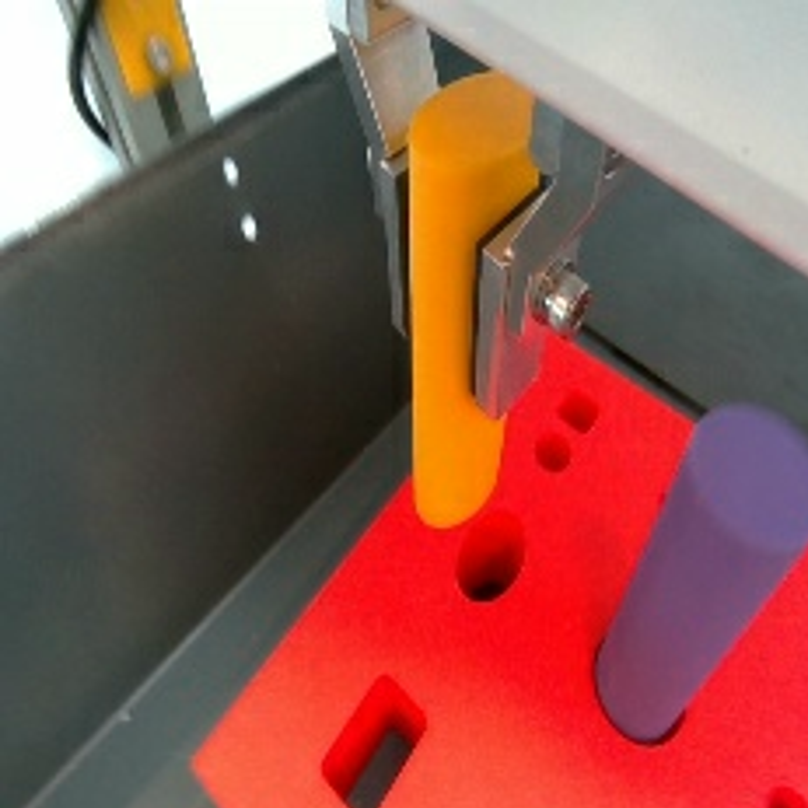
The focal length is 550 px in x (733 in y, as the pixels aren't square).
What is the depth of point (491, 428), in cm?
16.8
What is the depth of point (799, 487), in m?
0.13
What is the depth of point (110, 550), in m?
0.23
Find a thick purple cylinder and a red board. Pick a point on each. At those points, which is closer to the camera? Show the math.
Thick purple cylinder: pixel (746, 494), depth: about 12.9 cm
Red board: pixel (477, 645), depth: about 21.6 cm
Compare the depths: 12.9 < 21.6
Answer: thick purple cylinder
